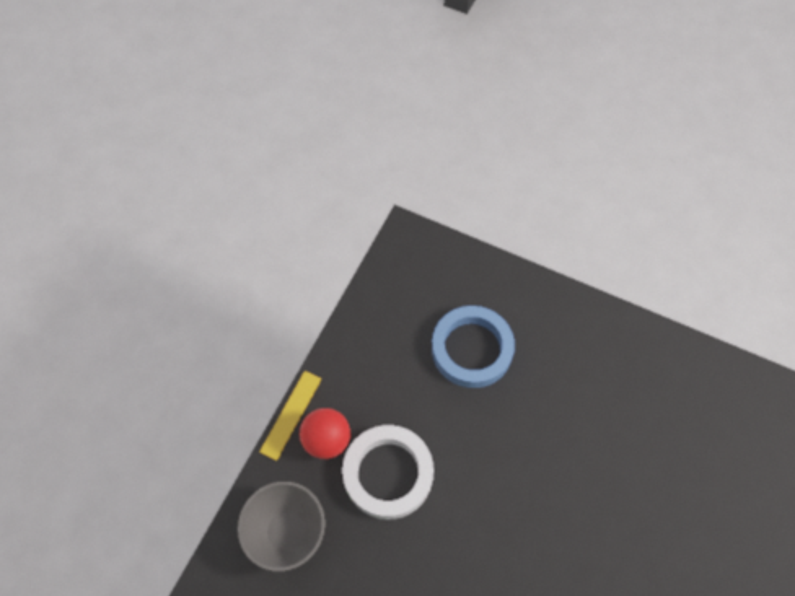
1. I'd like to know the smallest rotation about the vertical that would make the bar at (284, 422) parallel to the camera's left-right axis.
64 deg
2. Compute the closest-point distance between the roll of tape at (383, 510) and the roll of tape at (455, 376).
0.090 m
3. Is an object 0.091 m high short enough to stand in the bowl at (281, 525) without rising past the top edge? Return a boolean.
false
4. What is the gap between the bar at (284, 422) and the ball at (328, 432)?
0.021 m
